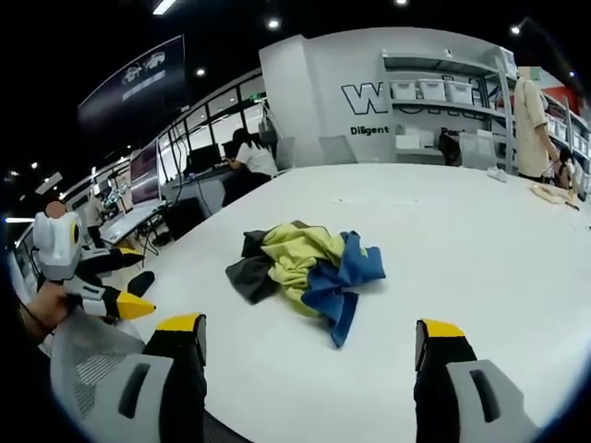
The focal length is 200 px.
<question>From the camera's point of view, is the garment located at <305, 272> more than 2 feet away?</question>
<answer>no</answer>
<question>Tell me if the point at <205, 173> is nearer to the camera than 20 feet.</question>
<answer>yes</answer>
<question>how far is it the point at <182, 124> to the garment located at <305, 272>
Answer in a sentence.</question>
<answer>distance from the point at <182, 124> to the garment located at <305, 272> is roughly 18.4 feet</answer>
